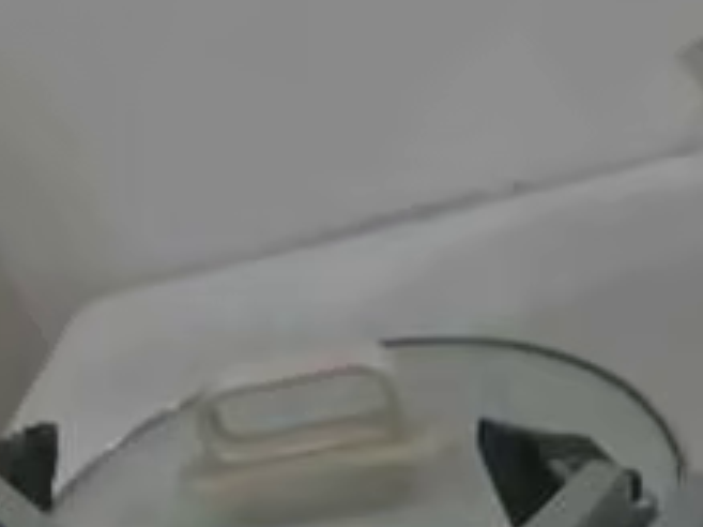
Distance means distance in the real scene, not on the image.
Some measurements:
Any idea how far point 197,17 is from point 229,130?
The vector from point 197,17 to point 229,130 has a length of 0.084 m.
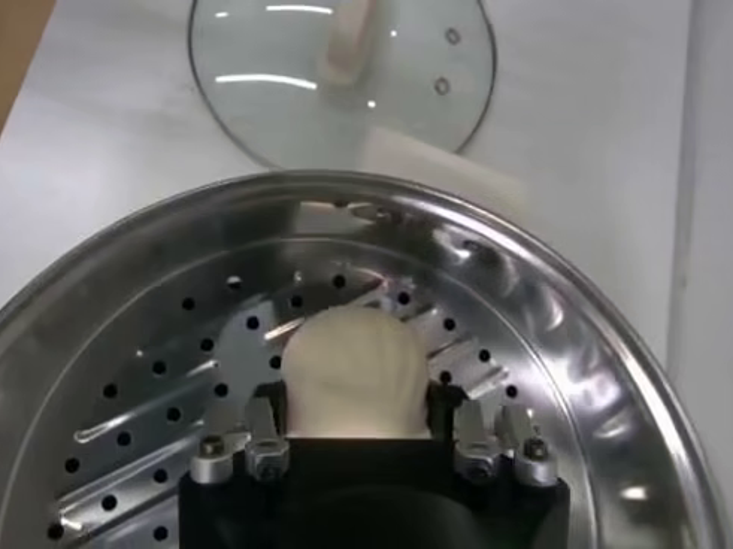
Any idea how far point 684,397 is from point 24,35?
The vector from point 684,397 to point 24,35 has a length of 1.489 m.
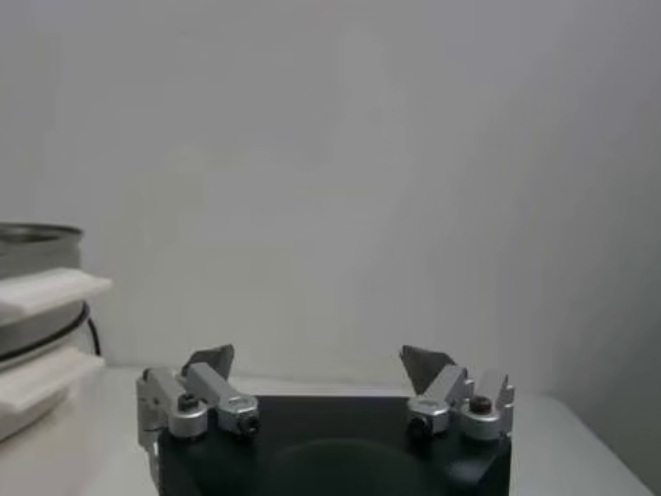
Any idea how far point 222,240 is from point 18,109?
The vector from point 222,240 to point 18,109 has a length of 0.355 m.
